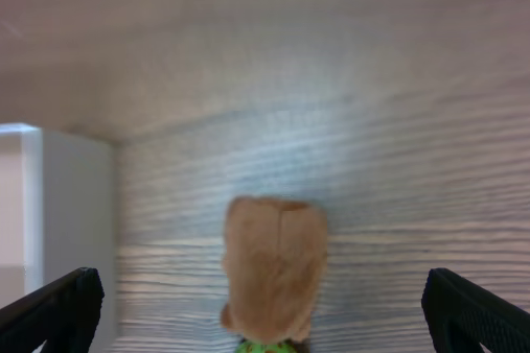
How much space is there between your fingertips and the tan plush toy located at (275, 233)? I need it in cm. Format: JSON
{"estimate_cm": 13.7}
